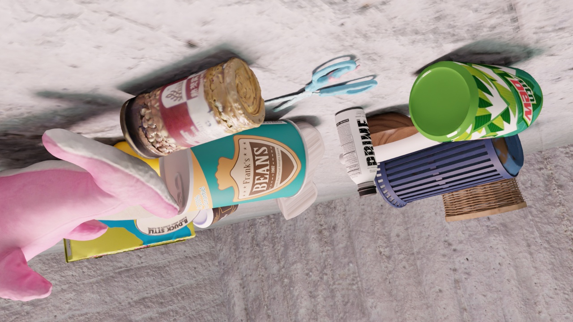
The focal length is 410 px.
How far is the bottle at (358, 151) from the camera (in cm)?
54.5
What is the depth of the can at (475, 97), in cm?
45.8
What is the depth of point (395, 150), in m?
0.699
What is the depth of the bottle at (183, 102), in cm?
33.6
